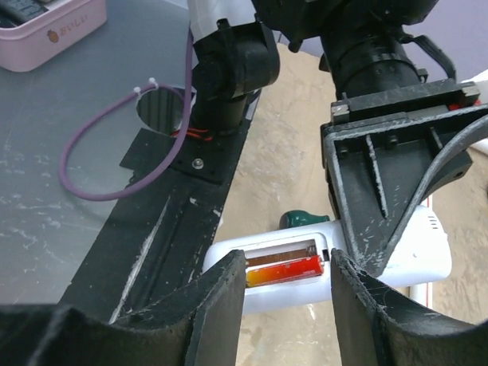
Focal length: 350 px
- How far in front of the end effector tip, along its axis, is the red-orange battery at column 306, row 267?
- 1.8 cm
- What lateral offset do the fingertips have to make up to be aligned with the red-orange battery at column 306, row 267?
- 0.9 cm right
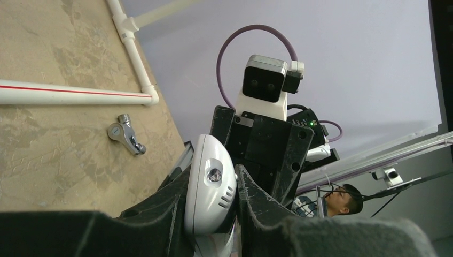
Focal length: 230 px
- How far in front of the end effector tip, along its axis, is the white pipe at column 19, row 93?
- 10.4 cm
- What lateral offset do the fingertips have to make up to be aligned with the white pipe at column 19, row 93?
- 20.8 cm left
